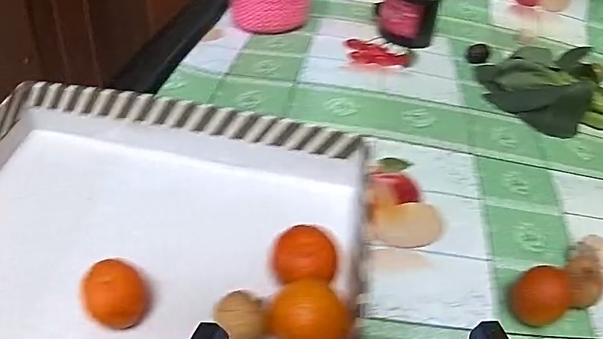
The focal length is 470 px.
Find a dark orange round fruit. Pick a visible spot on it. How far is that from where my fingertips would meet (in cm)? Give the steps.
Where the fingertips would meet: at (347, 330), depth ≈ 13.1 cm
Dark orange round fruit: at (305, 253), depth ≈ 20.4 cm
Forward = object depth - fingertip depth = 20.4 - 13.1 = 7.3 cm
Right of the fingertips ≈ -1.9 cm
Down from the fingertips ≈ -1.5 cm
Straight-line distance = √(forward² + right² + down²) = √(7.3² + (-1.9)² + (-1.5)²) = 7.7 cm
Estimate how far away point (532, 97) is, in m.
0.359
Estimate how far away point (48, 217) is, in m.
0.214
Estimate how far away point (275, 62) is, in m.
0.381
